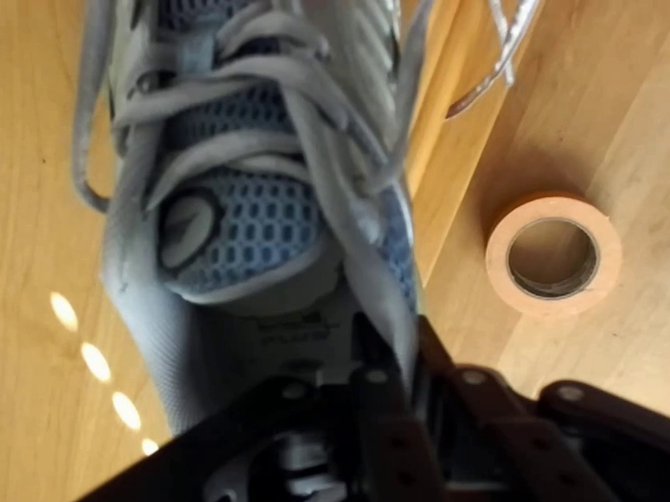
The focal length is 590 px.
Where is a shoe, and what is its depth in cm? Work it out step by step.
Position in the image: (260, 237)
Edge pixels: (107, 216), (410, 216)
Apparent size = 410 - 107 = 303 px
Physical size: about 7.4 cm
Depth = focal length * physical size / apparent size = 590 * 7.4 / 303 = 14.4 cm
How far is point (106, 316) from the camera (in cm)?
27.8
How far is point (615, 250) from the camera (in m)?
0.54
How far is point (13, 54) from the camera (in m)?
0.25
